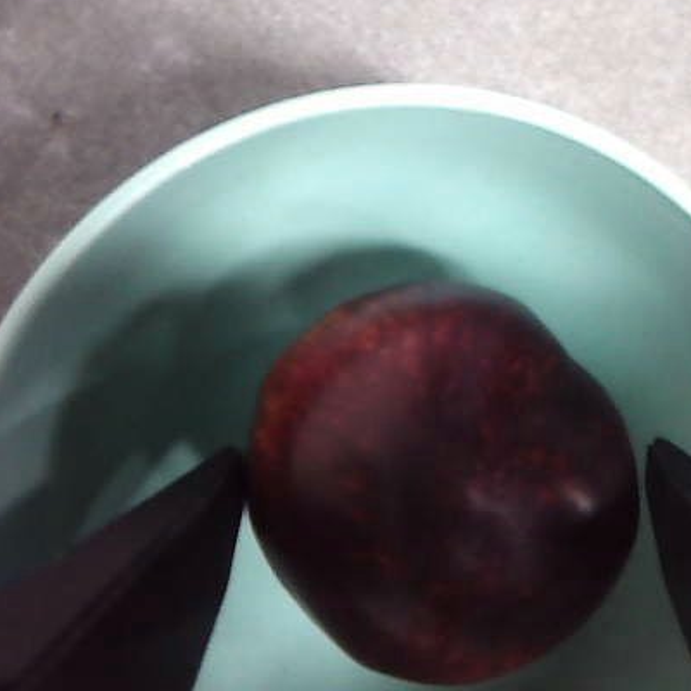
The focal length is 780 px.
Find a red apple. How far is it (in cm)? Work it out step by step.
Pixel: (444, 496)
Endpoints: (300, 336), (575, 628)
Size in pixels = √((575 - 300)² + (628 - 336)²) = 401 px
Physical size ≈ 5.3 cm
Depth = focal length · physical size / size in pixels = 780 · 5.3 / 401 = 10.3 cm
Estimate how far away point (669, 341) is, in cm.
13.6
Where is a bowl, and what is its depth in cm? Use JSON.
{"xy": [126, 361], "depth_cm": 12.7}
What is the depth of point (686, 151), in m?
0.177
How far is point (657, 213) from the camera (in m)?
0.121
